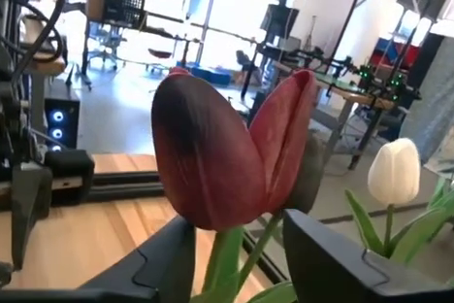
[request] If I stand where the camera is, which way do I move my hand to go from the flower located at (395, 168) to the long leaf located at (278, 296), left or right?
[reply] left
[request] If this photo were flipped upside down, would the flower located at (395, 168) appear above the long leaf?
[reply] no
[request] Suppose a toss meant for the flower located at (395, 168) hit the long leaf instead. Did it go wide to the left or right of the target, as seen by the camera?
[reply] left
